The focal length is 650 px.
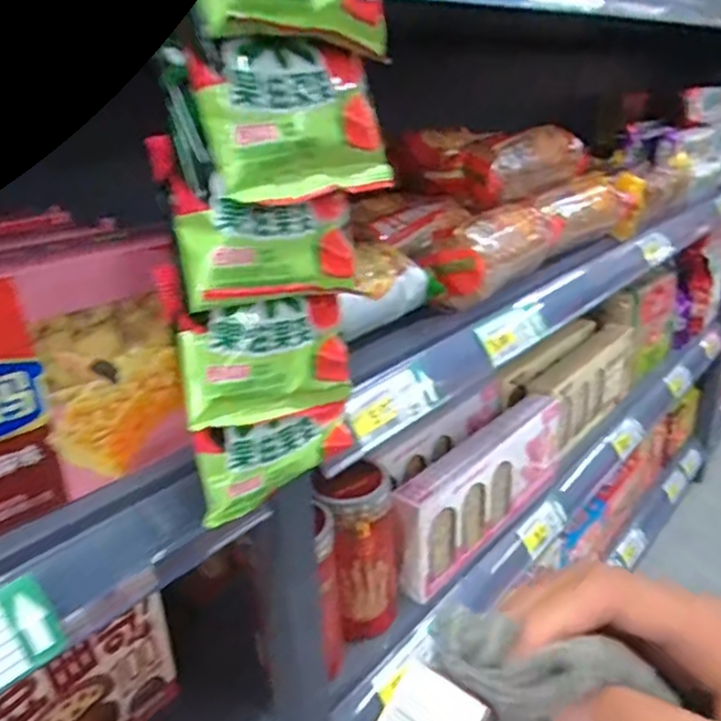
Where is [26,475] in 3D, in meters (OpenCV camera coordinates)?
(-0.163, 0.056, 0.316)

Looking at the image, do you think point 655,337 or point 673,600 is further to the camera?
point 655,337

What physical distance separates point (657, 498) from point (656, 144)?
657mm

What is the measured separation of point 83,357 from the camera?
32.3 cm

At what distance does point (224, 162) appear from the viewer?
0.262 meters

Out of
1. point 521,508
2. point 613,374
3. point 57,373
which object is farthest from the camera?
point 613,374

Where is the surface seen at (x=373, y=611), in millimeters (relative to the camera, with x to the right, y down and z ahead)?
(12, 226, 586)

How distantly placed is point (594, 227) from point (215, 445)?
596 mm

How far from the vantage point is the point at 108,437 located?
344 millimetres

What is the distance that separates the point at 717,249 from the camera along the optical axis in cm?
129.6

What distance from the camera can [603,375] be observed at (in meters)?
0.919

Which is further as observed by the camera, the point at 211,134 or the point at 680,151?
the point at 680,151

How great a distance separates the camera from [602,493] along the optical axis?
1.030 m

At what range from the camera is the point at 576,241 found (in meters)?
0.742

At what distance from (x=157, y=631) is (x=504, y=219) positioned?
0.464 m

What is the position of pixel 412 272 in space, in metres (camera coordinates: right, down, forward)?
(0.043, -0.073, 0.539)

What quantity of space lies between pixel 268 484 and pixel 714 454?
1525 mm

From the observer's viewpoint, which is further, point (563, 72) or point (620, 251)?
point (563, 72)

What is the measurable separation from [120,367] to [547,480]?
1.919ft

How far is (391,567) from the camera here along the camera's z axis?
59.7 cm

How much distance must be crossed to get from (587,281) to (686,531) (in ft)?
2.548

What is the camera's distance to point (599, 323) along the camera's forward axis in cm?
103.6

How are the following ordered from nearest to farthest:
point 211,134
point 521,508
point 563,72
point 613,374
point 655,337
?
point 211,134 → point 521,508 → point 613,374 → point 655,337 → point 563,72
